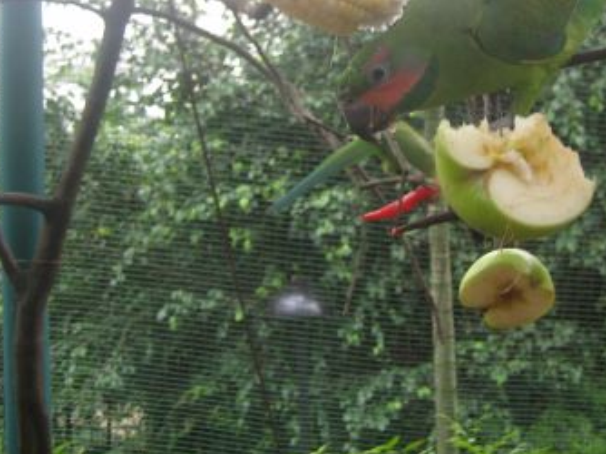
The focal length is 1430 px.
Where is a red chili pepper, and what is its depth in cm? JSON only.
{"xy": [401, 204], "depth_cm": 72.0}
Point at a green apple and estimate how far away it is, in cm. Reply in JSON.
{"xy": [510, 178], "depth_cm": 63.3}
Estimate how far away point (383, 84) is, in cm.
68.2
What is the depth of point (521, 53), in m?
0.711
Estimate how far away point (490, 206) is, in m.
0.622
